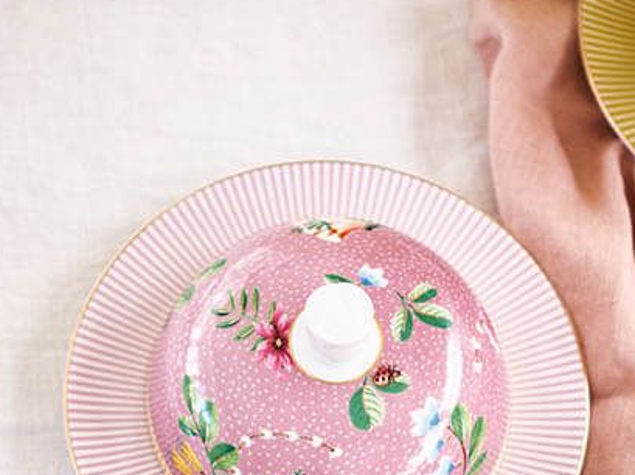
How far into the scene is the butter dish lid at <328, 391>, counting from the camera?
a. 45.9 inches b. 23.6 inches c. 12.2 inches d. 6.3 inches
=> b. 23.6 inches
